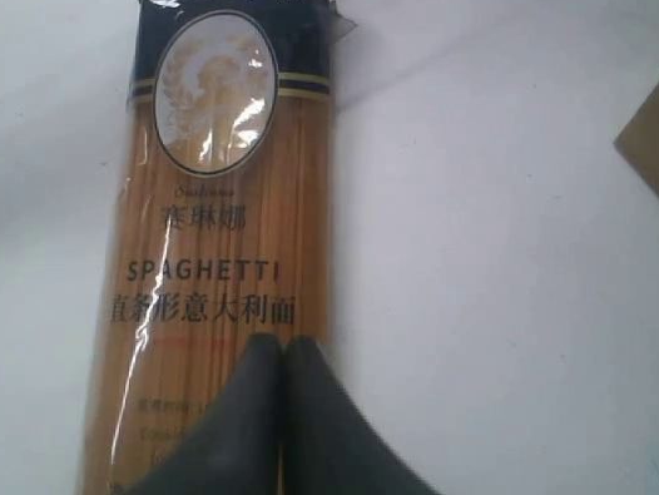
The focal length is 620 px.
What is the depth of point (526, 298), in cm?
22.9
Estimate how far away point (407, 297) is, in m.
0.237
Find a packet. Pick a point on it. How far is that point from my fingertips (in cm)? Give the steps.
Where the fingertips would meet: at (281, 382), depth ≈ 12.0 cm
Packet: at (217, 257), depth ≈ 22.9 cm
Ahead = object depth - fingertip depth = 22.9 - 12.0 = 10.9 cm
Right of the fingertips ≈ -2.4 cm
Down from the fingertips ≈ -1.7 cm
Total distance = sqrt(ahead^2 + right^2 + down^2) = sqrt(10.9^2 + (-2.4)^2 + (-1.7)^2) = 11.3 cm
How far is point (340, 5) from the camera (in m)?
0.285
